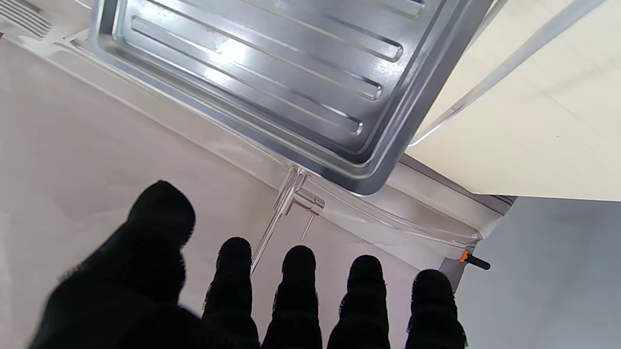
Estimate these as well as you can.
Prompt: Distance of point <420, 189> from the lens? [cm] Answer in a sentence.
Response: Relative to the camera, point <420, 189> sits at a depth of 53.7 centimetres.

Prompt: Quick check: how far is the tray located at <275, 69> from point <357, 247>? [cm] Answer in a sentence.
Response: A straight line from the tray located at <275, 69> to point <357, 247> would be 41.4 centimetres long.

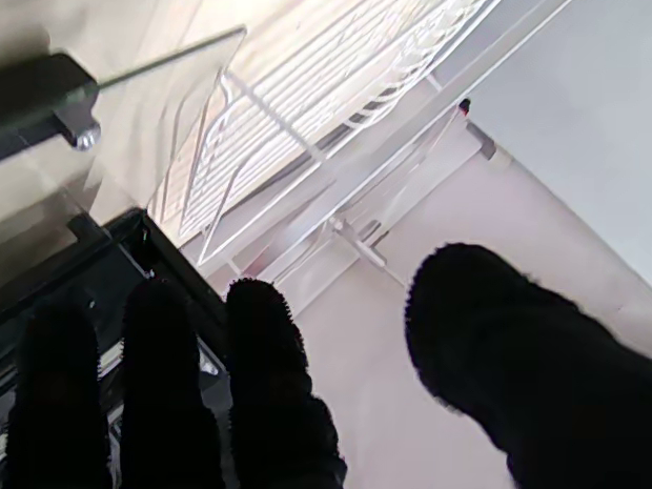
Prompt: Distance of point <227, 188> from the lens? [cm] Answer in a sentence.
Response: Relative to the camera, point <227, 188> sits at a depth of 53.2 centimetres.

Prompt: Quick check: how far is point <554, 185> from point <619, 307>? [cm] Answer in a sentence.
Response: A straight line from point <554, 185> to point <619, 307> would be 24.8 centimetres long.

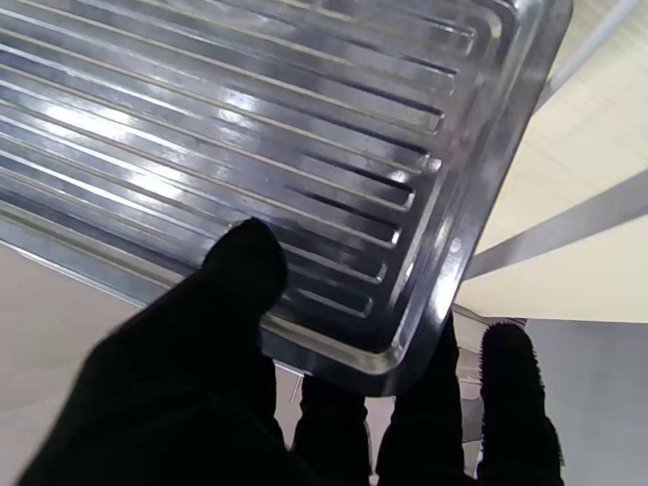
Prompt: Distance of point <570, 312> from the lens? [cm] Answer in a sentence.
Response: Relative to the camera, point <570, 312> sits at a depth of 42.8 centimetres.

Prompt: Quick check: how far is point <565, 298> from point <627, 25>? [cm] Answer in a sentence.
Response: A straight line from point <565, 298> to point <627, 25> would be 34.3 centimetres long.

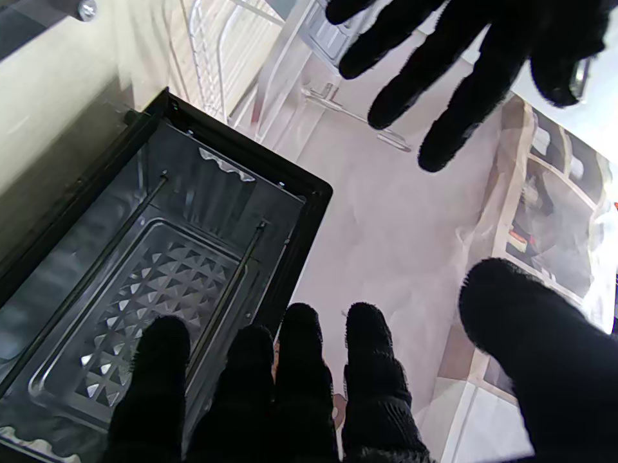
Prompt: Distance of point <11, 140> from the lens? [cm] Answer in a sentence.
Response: Relative to the camera, point <11, 140> sits at a depth of 20.0 centimetres.

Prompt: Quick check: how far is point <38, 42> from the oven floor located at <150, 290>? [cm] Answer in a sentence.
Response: A straight line from point <38, 42> to the oven floor located at <150, 290> would be 26.4 centimetres long.

